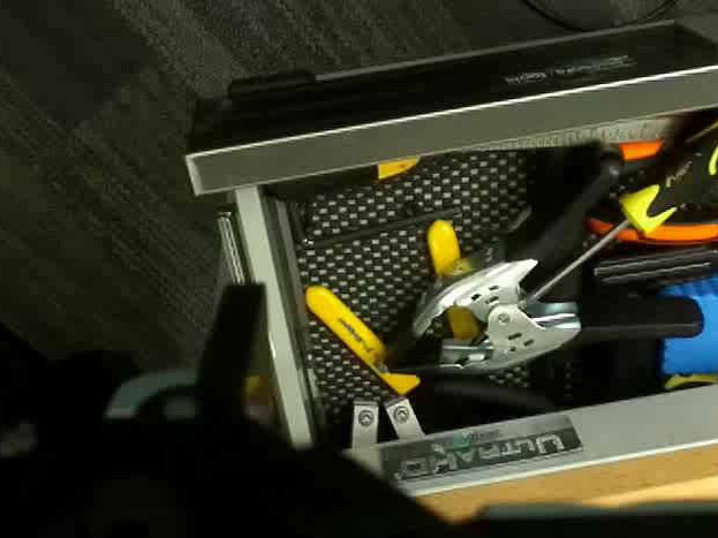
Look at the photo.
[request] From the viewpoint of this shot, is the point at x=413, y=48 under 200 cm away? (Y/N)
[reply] Y.
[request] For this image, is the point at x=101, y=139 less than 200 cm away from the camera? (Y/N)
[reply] Y.
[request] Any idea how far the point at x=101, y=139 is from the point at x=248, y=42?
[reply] 22.5 cm.
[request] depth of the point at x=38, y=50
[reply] 102.8 cm.
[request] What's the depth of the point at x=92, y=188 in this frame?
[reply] 110.2 cm.
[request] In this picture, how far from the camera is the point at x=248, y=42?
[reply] 102.7 cm.
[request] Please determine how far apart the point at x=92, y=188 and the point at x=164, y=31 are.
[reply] 22.6 cm.
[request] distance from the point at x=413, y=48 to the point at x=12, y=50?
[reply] 47.9 cm.
